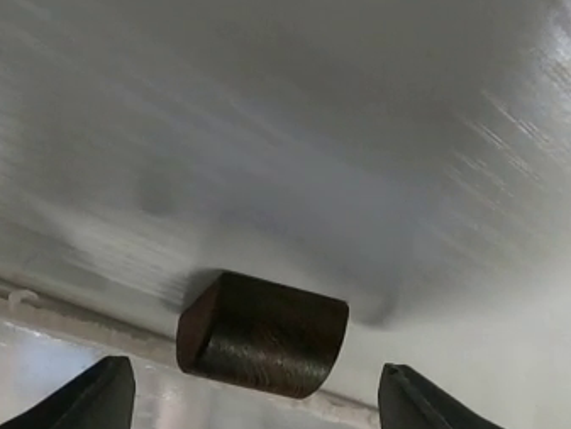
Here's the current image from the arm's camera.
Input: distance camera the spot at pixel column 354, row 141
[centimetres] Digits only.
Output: 9.0
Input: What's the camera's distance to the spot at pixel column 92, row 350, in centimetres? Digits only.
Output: 17.6
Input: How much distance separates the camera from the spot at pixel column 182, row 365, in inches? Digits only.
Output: 5.8
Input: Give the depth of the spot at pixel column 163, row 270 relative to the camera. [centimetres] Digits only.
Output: 13.6
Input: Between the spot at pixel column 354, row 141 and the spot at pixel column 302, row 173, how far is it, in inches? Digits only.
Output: 0.4
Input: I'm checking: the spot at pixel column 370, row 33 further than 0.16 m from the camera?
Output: Nope
